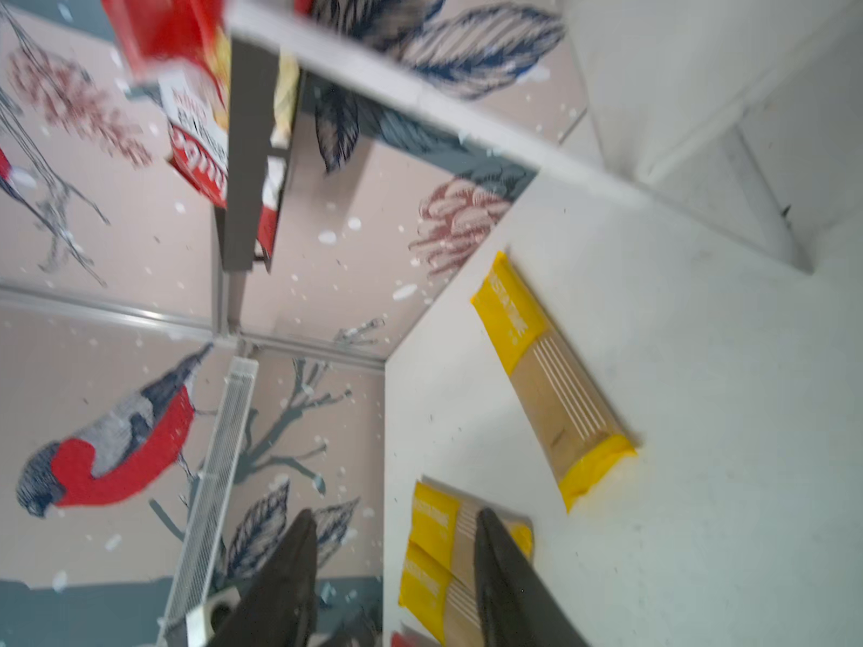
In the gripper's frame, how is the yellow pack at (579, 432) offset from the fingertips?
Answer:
171 mm right, 150 mm down and 190 mm forward
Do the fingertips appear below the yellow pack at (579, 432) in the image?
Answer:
yes
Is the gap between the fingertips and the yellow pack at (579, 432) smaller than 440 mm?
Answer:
yes
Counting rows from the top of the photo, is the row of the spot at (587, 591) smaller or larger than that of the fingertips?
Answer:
larger
